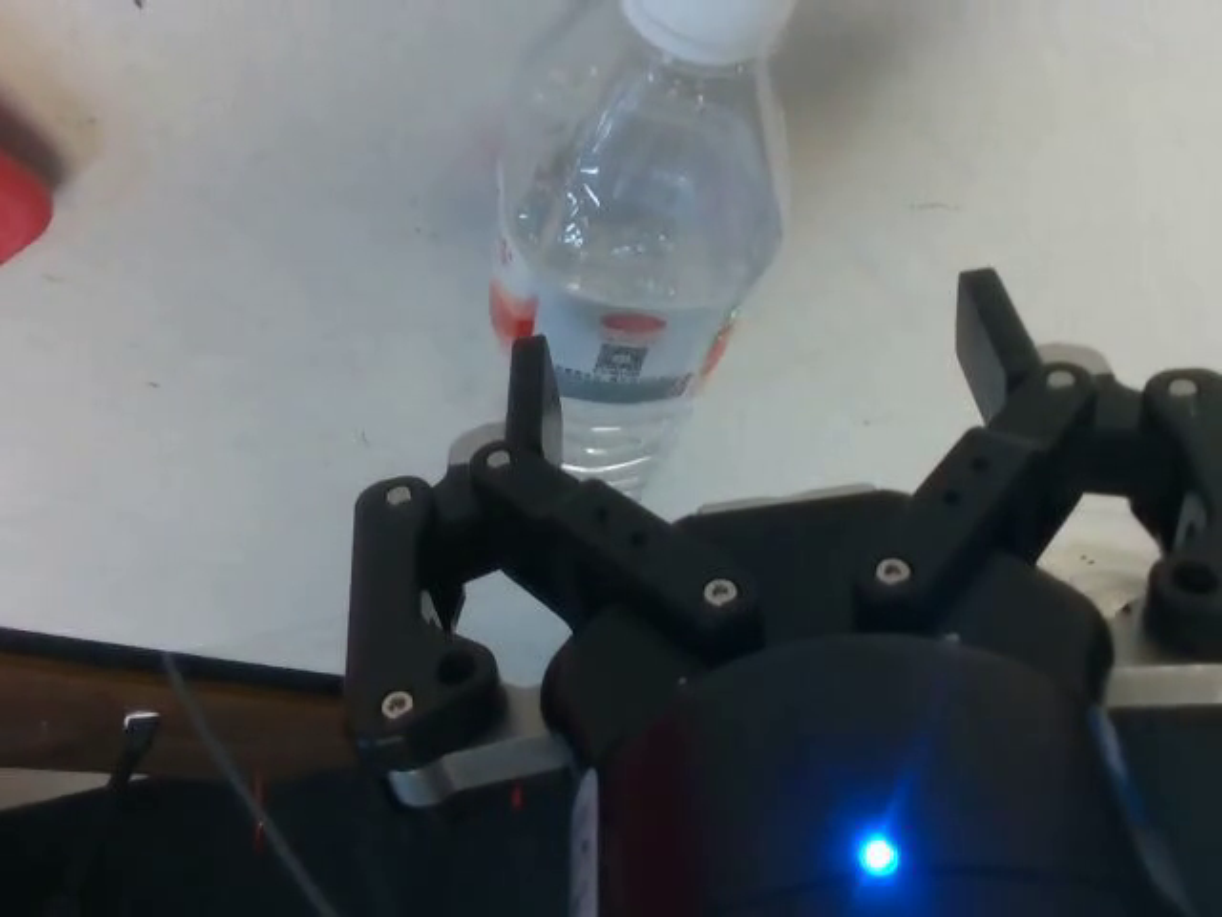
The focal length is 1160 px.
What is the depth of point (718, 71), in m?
0.21
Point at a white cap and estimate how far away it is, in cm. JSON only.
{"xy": [694, 29], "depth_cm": 20.0}
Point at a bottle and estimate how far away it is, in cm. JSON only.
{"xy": [642, 153], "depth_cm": 22.8}
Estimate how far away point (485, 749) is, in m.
0.14
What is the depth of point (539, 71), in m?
0.27
